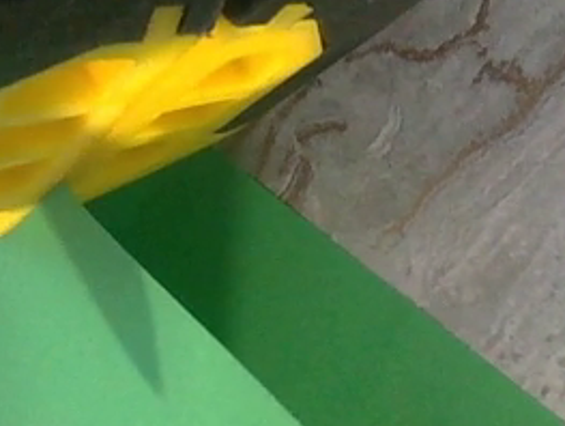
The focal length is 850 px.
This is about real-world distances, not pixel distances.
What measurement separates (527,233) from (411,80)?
3.0 centimetres

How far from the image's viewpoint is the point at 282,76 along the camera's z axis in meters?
0.095

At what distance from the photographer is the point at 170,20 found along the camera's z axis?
6.8cm

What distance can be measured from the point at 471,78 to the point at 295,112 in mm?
29

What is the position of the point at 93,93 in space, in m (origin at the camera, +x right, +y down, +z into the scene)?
(-0.015, -0.010, 0.071)

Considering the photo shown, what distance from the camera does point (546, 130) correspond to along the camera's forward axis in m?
0.126

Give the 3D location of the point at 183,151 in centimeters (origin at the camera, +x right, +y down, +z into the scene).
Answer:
(-1.4, -0.8, 12.0)

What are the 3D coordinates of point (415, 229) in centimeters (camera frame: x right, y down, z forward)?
(2.1, 0.3, 13.2)

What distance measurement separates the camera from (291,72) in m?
0.093

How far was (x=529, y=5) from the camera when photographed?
0.129m

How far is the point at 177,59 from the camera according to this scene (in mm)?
74

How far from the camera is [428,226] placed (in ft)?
0.430

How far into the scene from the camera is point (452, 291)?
129 mm

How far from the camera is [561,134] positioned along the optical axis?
0.125 m
